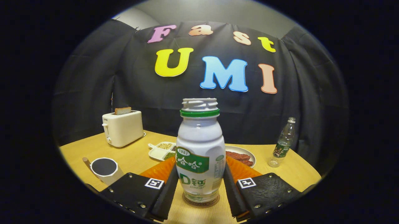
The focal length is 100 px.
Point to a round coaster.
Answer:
[200, 202]

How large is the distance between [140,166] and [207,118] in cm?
30.7

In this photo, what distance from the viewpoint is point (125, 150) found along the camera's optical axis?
31.7cm

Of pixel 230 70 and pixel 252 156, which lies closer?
pixel 252 156

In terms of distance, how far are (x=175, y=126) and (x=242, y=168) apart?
0.647m

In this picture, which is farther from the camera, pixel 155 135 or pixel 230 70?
pixel 230 70

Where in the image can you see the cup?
(104, 170)

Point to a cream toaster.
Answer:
[122,128]

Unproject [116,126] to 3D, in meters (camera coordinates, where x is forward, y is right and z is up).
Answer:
(0.314, -0.358, -0.053)

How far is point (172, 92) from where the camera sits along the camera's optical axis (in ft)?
2.242

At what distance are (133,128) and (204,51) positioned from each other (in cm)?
77.8

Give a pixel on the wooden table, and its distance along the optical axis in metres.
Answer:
(131, 155), 0.290 metres

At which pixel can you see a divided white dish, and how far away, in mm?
(162, 150), 358 mm

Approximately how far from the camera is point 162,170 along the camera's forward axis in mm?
93

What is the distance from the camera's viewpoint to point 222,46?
62.7 centimetres

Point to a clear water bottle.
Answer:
(283, 142)

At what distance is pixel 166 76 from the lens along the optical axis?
677mm

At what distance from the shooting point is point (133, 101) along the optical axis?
71.4 centimetres

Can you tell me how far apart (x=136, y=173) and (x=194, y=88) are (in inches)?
25.05

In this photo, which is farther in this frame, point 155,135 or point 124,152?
point 155,135

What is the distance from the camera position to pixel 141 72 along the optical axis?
689 mm

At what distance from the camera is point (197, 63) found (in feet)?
2.146

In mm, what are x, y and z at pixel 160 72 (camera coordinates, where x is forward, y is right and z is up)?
(678, -325, 393)
